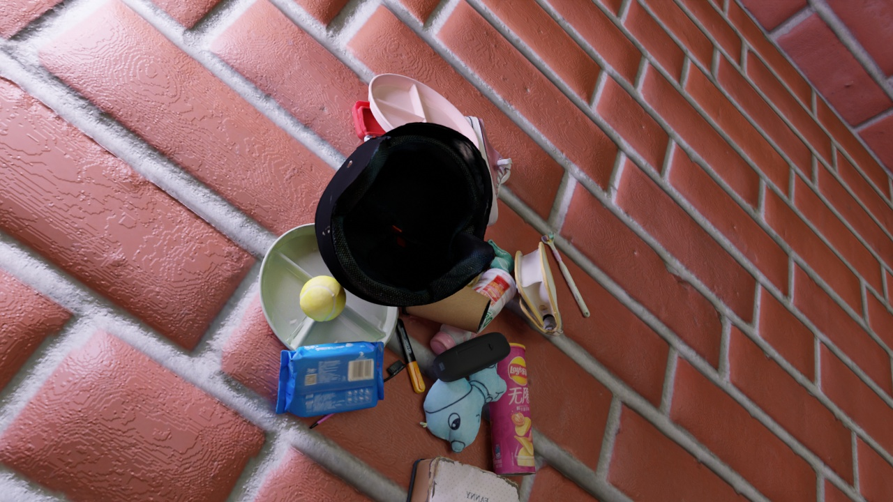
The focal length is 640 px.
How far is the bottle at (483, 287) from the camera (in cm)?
110.1
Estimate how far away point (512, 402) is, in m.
1.029
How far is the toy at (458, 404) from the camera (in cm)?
101.9
